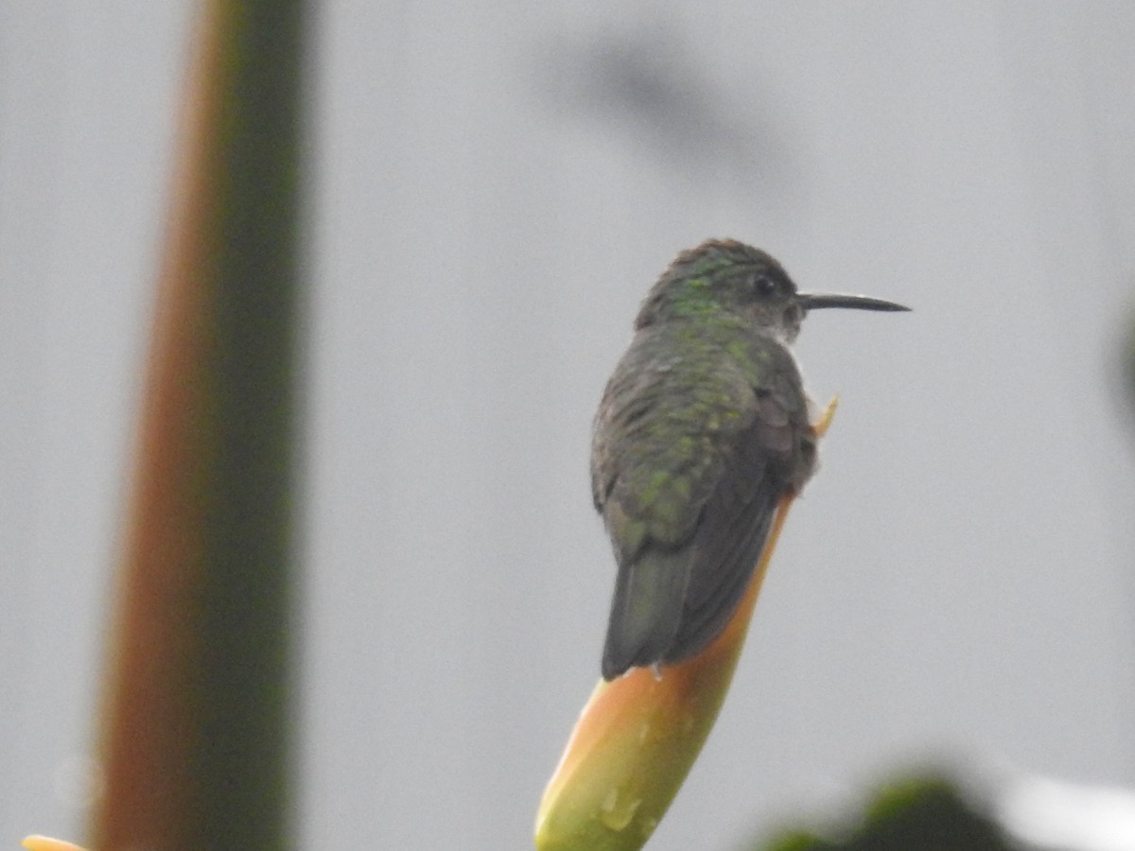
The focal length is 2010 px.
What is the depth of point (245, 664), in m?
0.221
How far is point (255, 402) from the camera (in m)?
0.223
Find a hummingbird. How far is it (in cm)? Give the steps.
Location: (700, 447)
Opposite edges: (646, 665), (748, 246)
Size in the image = √((748 − 646)² + (665 − 246)²) = 431 px
True size ≈ 7.3 cm
Distance = focal length × true size / size in the image = 2010 × 7.3 / 431 = 34.0 cm
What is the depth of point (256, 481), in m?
0.222
